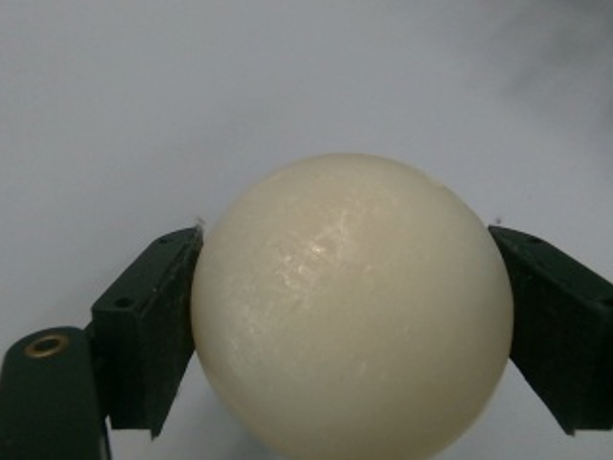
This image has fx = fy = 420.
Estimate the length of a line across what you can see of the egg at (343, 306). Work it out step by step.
Real size ≈ 6.1 cm
Edge pixels: (192, 306), (510, 306)
Size in the image = 510 - 192 = 318 px
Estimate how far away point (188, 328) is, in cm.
8.6
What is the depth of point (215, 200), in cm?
17.7
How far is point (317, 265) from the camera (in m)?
0.074
